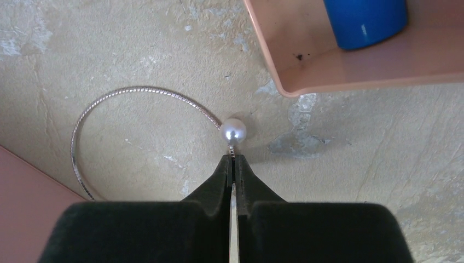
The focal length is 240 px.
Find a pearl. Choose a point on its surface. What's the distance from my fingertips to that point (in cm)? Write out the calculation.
Where the fingertips would meet: at (233, 159), depth: about 15.0 cm
Pearl: at (232, 130), depth: about 14.0 cm
Ahead = object depth - fingertip depth = 14.0 - 15.0 = -1.0 cm
Right of the fingertips: about -0.1 cm
Down from the fingertips: about -1.8 cm
Total distance = sqrt(ahead^2 + right^2 + down^2) = sqrt((-1.0)^2 + (-0.1)^2 + (-1.8)^2) = 2.1 cm
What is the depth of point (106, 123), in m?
0.145
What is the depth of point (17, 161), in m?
0.153
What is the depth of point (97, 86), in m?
0.135
